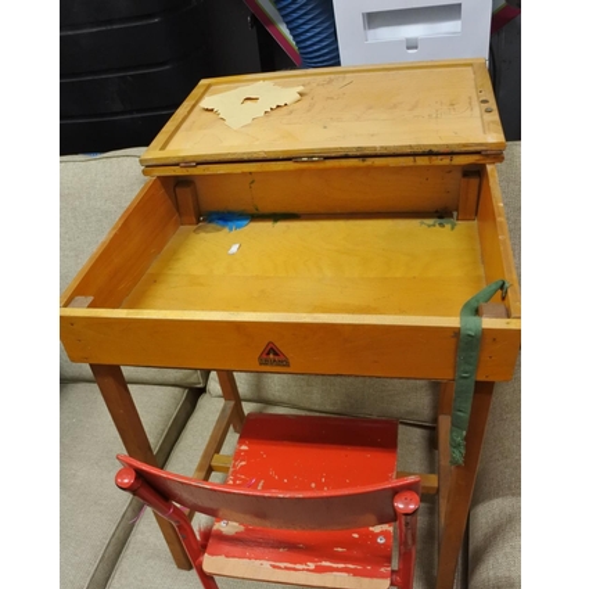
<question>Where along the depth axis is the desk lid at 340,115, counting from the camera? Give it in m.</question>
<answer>1.152 m</answer>
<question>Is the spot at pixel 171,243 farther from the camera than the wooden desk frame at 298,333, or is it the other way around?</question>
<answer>the spot at pixel 171,243</answer>
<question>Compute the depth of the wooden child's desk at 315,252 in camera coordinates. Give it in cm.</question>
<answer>117.4 cm</answer>
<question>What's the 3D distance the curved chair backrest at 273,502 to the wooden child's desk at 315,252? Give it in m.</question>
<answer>0.473 m</answer>
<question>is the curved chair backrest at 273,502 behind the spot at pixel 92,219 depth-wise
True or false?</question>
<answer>false</answer>
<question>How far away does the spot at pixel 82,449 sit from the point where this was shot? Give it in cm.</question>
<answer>150.3 cm</answer>
